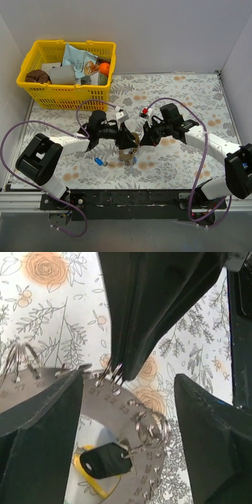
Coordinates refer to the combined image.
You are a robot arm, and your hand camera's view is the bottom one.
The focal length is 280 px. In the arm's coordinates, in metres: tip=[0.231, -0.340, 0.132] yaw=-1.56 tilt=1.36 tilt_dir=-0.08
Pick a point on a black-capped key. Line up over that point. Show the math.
Black-capped key: pixel (103, 461)
Where the gripper would land: (125, 380)
Offset right in the image ≈ 0.007 m (measured in the arm's xy plane; from this camera angle, the point appears left of the landing spot)
Offset up in the image ≈ -0.037 m
Image right, in the arm's axes = (cos(yaw), sin(yaw)) = (cos(-1.56), sin(-1.56)) = (0.011, -1.000)
Image up, in the arm's axes = (-sin(yaw), cos(yaw)) = (1.000, 0.011)
Move = offset right × image right + offset up × image up = 0.007 × (0.011, -1.000) + (-0.037) × (1.000, 0.011) = (-0.037, -0.007) m
Goal = tip + move = (0.231, -0.340) + (-0.037, -0.007) = (0.194, -0.347) m
Distance to move = √((-0.037)² + (-0.007)²) = 0.038 m
Lined up to begin with (within 0.02 m)? 0.038 ≥ 0.02, so no
